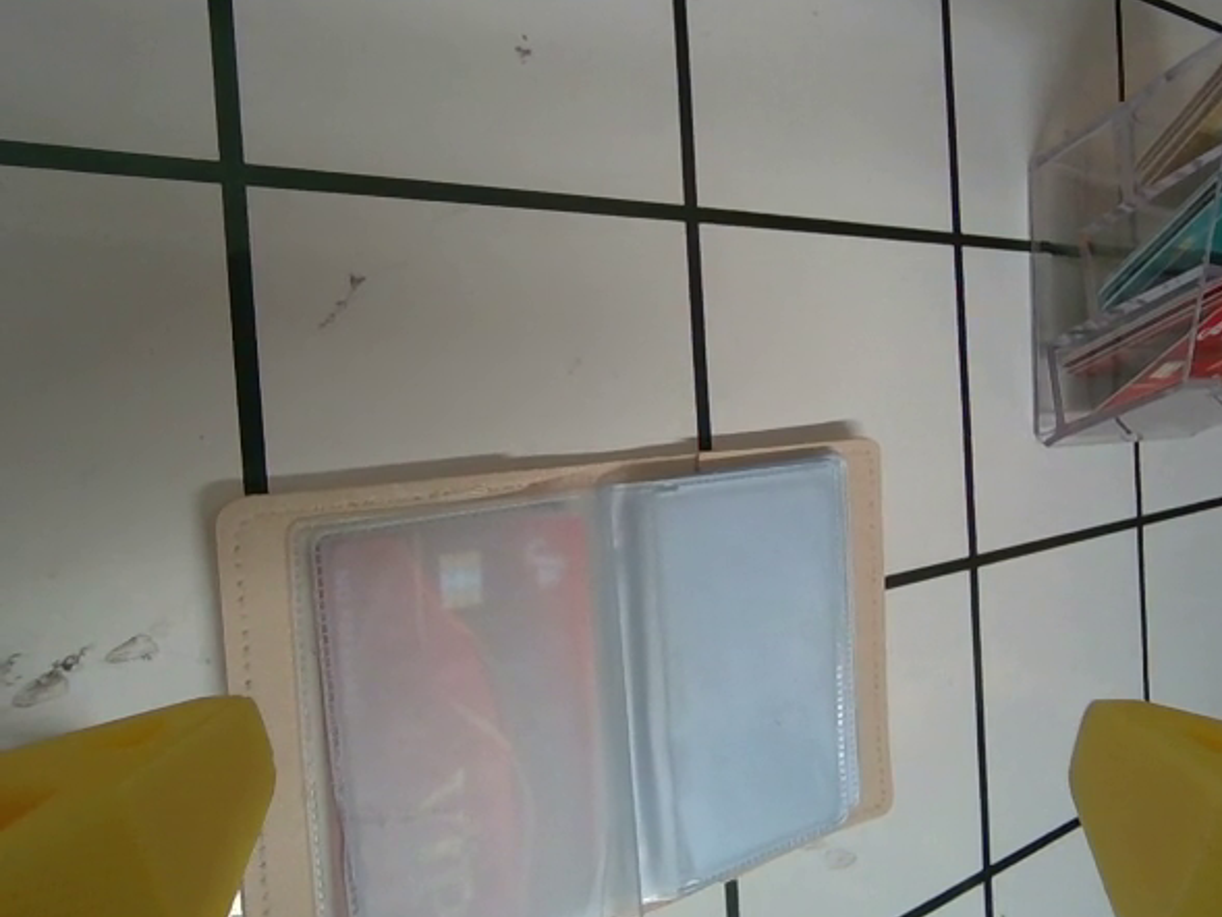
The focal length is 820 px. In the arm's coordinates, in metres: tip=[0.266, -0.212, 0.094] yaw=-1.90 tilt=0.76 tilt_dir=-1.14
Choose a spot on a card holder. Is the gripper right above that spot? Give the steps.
Card holder: at (561, 704)
Going straight down, the gripper lands at: (440, 626)
Error right in the picture ≈ 0.026 m
Error up in the picture ≈ -0.018 m
Picture right, in the arm's axes = (cos(yaw), sin(yaw)) = (cos(-1.90), sin(-1.90)) = (-0.323, -0.946)
Picture up, in the arm's axes = (-sin(yaw), cos(yaw)) = (0.946, -0.323)
Move = error right * picture right + error up * picture up = 0.026 * (-0.323, -0.946) + (-0.018) * (0.946, -0.323) = (-0.025, -0.019) m
New position = tip + move = (0.266, -0.212) + (-0.025, -0.019) = (0.241, -0.231) m
Distance to move = sqrt((-0.025)^2 + (-0.019)^2) = 0.031 m
Lined up (within 0.02 m)? 0.031 >= 0.02, so no
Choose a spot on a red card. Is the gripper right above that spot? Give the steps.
Red card: at (447, 714)
Going straight down, the gripper lands at: (440, 626)
Error right in the picture ≈ 0.002 m
Error up in the picture ≈ -0.017 m
Picture right, in the arm's axes = (cos(yaw), sin(yaw)) = (cos(-1.90), sin(-1.90)) = (-0.323, -0.946)
Picture up, in the arm's axes = (-sin(yaw), cos(yaw)) = (0.946, -0.323)
Move = error right * picture right + error up * picture up = 0.002 * (-0.323, -0.946) + (-0.017) * (0.946, -0.323) = (-0.017, 0.004) m
New position = tip + move = (0.266, -0.212) + (-0.017, 0.004) = (0.249, -0.208) m
Distance to move = sqrt((-0.017)^2 + 0.004^2) = 0.017 m
Lined up (within 0.02 m)? 0.017 < 0.02, so yes
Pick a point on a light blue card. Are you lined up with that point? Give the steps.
Light blue card: at (737, 652)
Going straight down, the gripper lands at: (440, 626)
Error right in the picture ≈ 0.071 m
Error up in the picture ≈ -0.014 m
Picture right, in the arm's axes = (cos(yaw), sin(yaw)) = (cos(-1.90), sin(-1.90)) = (-0.323, -0.946)
Picture up, in the arm's axes = (-sin(yaw), cos(yaw)) = (0.946, -0.323)
Move = error right * picture right + error up * picture up = 0.071 * (-0.323, -0.946) + (-0.014) * (0.946, -0.323) = (-0.036, -0.063) m
New position = tip + move = (0.266, -0.212) + (-0.036, -0.063) = (0.230, -0.275) m
Distance to move = sqrt((-0.036)^2 + (-0.063)^2) = 0.073 m
Lined up (within 0.02 m)? 0.073 >= 0.02, so no
